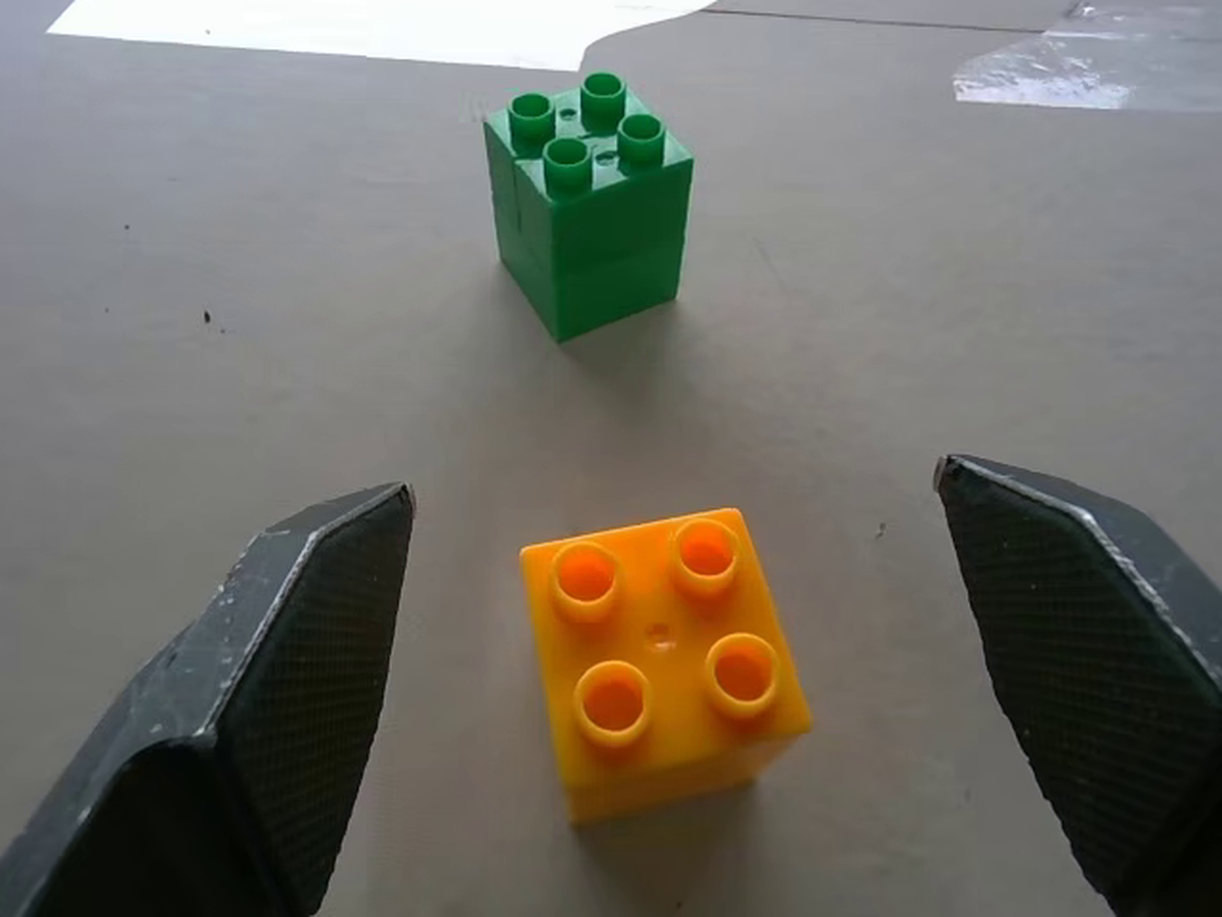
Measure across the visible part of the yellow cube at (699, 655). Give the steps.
Actual size ≈ 2.8 cm
Edges: (543, 687), (785, 639)
Size in pixels = √((785 - 543)² + (687 - 639)²) = 247 px
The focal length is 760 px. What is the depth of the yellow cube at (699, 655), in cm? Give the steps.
Depth = focal length × actual size / size in pixels = 760 × 2.8 / 247 = 8.6 cm
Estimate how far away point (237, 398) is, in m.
0.140
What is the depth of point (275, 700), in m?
0.062
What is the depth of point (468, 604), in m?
0.116
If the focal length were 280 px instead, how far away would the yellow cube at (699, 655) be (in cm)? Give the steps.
Depth = focal length × actual size / size in pixels = 280 × 2.8 / 247 = 3.2 cm
